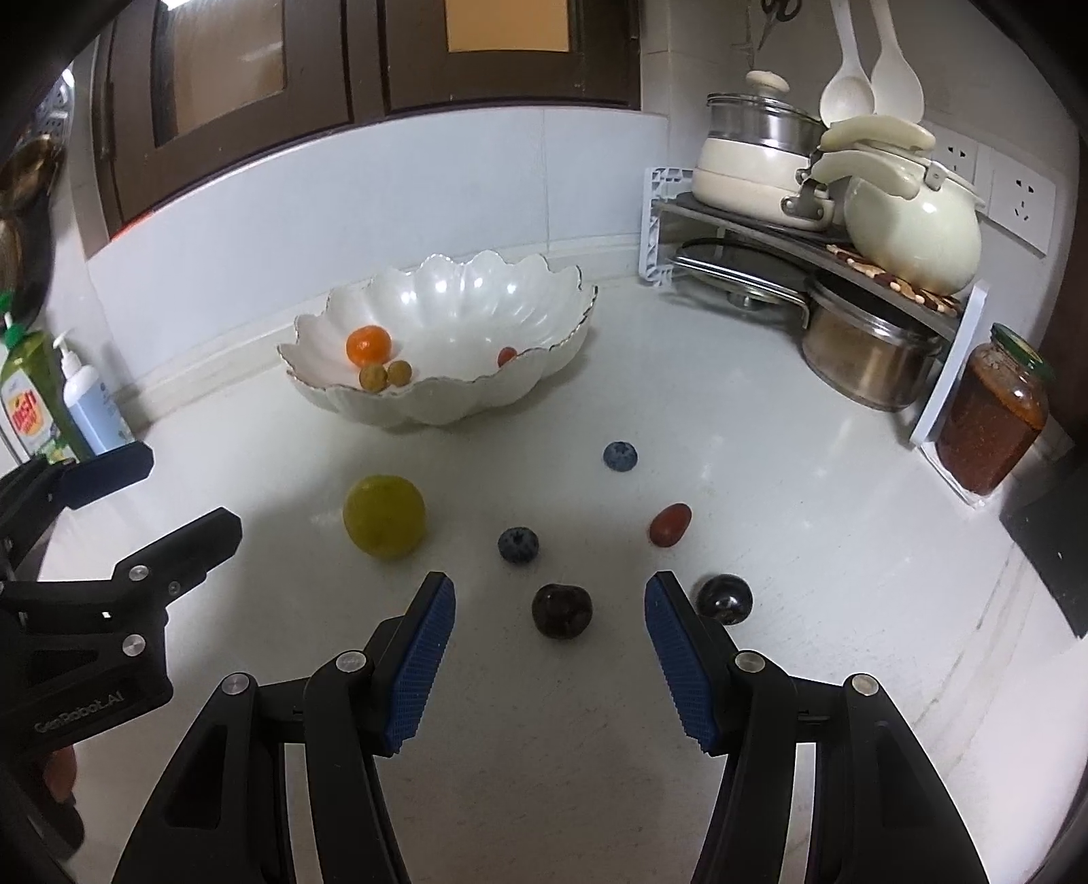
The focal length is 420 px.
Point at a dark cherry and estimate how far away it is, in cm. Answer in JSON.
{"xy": [561, 609], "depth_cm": 18.9}
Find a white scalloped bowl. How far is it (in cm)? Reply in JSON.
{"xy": [447, 314], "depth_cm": 43.7}
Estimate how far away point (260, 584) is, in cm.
21.8
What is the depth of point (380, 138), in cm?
32.0
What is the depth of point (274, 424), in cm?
33.7
